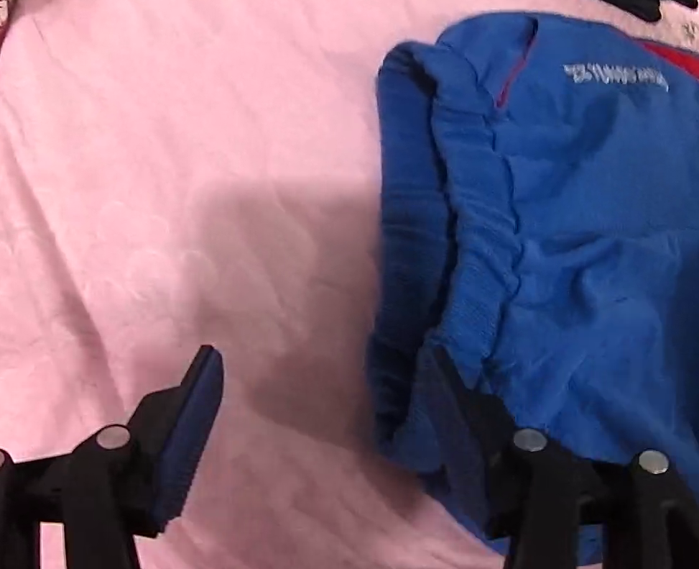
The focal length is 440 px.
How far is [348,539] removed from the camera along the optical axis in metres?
0.151

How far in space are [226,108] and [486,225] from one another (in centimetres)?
13.8

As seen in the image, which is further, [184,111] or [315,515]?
[184,111]

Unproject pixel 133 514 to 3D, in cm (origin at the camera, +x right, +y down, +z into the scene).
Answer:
(-3.6, 4.1, 6.3)

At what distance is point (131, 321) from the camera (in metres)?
0.165

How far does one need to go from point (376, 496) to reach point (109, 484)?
119mm

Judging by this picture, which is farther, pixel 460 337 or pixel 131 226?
pixel 131 226

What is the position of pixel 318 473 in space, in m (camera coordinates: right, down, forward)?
(-0.011, 0.073, 0.160)

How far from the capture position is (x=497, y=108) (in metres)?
0.202

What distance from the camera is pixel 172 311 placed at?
0.558 feet

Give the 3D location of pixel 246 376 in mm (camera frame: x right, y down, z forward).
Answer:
(-40, 37, 167)

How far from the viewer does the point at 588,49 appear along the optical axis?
0.223 meters

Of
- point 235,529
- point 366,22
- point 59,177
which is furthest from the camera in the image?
point 366,22

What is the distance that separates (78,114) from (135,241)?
0.087 metres

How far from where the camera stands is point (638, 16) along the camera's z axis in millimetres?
315

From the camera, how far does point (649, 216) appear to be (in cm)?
18.4

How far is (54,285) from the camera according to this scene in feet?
0.532

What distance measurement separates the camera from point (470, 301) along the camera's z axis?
0.159 m

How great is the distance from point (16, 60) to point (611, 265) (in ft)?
1.147

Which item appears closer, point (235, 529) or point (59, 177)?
point (235, 529)

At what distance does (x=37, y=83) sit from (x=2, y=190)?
2.87 inches

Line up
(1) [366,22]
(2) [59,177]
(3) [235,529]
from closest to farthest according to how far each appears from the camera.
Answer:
(3) [235,529]
(2) [59,177]
(1) [366,22]

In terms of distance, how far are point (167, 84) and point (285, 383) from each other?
0.164 m
